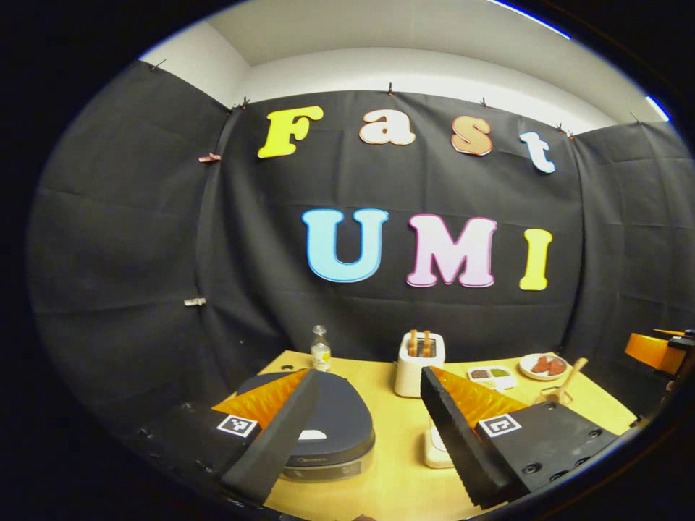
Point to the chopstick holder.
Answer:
(552, 396)

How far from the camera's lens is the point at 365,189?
0.866 m

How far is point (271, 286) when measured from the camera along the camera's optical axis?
0.891 meters

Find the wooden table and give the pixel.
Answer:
(384, 477)

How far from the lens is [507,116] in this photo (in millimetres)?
696

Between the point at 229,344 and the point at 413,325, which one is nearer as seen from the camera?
the point at 413,325

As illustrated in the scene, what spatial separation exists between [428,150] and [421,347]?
828mm

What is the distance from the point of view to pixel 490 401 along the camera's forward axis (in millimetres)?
76

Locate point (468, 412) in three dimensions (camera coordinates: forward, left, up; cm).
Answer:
(7.2, -5.2, -7.9)

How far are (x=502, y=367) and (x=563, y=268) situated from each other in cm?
57.5

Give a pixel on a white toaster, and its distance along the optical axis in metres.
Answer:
(418, 362), 0.521 metres

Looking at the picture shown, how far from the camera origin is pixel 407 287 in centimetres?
82.4

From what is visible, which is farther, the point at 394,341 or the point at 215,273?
the point at 215,273

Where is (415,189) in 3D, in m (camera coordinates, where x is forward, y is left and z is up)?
(0.829, -0.256, 0.312)

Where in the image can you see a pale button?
[313, 434]

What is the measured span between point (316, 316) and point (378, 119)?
986 mm

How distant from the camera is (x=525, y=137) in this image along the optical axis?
26.13 inches

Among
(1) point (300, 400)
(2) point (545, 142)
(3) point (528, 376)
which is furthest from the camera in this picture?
(2) point (545, 142)

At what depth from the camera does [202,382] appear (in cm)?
77.1

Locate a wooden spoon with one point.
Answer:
(571, 374)

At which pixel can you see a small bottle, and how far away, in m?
(321, 349), 0.697 m

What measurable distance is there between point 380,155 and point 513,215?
606mm

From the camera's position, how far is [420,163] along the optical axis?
0.817 meters
